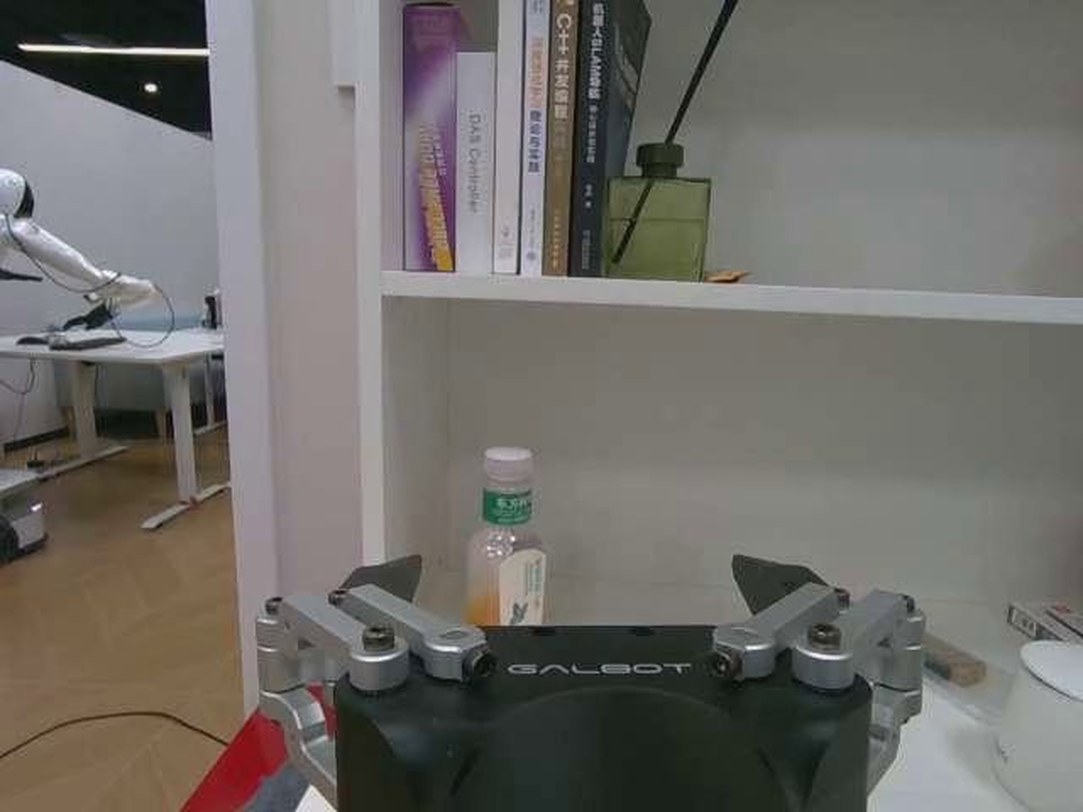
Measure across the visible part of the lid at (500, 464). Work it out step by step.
Real size ≈ 3.8 cm
Edges: (484, 464), (532, 464)
Size in the image = 532 − 484 = 48 px
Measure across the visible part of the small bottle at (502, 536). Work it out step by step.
Real size ≈ 5.2 cm
Edges: (474, 536), (537, 538)
Size in the image = √((537 − 474)² + (538 − 536)²) = 63 px
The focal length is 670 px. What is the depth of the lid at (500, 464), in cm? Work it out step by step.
Depth = focal length × real size / size in the image = 670 × 3.8 / 48 = 53.0 cm
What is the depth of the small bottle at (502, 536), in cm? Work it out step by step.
Depth = focal length × real size / size in the image = 670 × 5.2 / 63 = 55.3 cm
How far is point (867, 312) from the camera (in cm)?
47.0
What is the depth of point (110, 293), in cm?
268.2
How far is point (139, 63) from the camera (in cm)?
472.2
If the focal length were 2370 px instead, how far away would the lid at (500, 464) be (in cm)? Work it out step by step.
Depth = focal length × real size / size in the image = 2370 × 3.8 / 48 = 187.6 cm
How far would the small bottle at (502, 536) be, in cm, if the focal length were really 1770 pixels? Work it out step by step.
Depth = focal length × real size / size in the image = 1770 × 5.2 / 63 = 146.1 cm
